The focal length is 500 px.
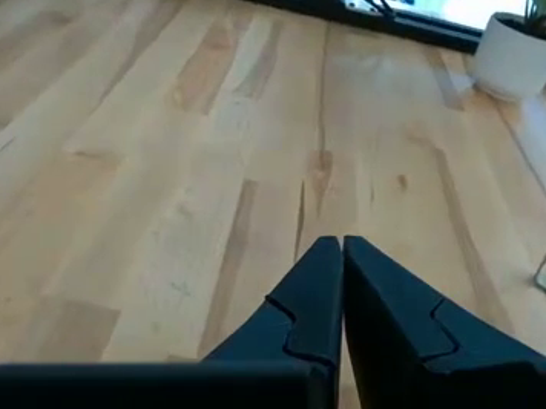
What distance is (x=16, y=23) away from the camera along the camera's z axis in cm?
50.4

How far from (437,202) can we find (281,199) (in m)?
0.13

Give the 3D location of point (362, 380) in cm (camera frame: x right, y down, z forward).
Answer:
(1.6, 3.1, 9.0)

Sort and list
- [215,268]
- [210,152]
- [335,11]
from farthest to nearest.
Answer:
[335,11] → [210,152] → [215,268]

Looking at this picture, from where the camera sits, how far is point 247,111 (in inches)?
17.90

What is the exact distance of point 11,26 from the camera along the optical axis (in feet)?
1.63

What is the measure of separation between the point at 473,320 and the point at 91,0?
2.052ft

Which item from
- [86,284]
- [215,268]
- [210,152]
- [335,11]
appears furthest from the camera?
[335,11]

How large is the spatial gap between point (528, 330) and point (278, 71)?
0.35 m

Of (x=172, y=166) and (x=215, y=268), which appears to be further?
(x=172, y=166)

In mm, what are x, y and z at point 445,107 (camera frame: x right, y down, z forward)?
(192, -107, 539)

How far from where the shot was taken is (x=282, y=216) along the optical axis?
34.9 cm

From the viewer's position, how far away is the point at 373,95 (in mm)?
529

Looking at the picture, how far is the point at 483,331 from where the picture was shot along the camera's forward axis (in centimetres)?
6.4

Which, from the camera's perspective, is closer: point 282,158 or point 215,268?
point 215,268

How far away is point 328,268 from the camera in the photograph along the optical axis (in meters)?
0.09

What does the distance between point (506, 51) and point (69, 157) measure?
0.47 meters

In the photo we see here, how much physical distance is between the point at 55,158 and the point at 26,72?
0.13 m

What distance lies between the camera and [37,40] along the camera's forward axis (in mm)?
484

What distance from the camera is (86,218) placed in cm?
31.5

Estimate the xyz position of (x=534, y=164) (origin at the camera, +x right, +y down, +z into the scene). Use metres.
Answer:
(0.259, -0.039, 0.478)

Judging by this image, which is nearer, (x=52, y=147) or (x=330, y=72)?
(x=52, y=147)

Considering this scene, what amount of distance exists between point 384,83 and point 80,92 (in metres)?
0.32
